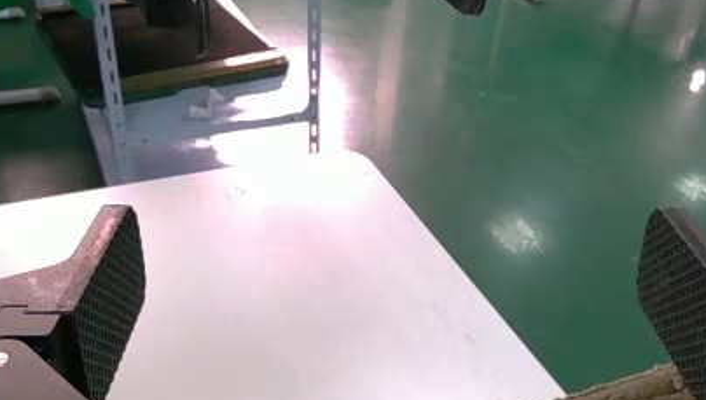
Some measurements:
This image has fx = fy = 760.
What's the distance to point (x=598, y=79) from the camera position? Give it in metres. 3.203 metres
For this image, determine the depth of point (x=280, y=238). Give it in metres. 1.001 metres
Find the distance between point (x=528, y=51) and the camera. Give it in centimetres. 339.8 centimetres
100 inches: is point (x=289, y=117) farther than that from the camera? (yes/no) no
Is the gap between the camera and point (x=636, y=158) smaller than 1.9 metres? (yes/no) no
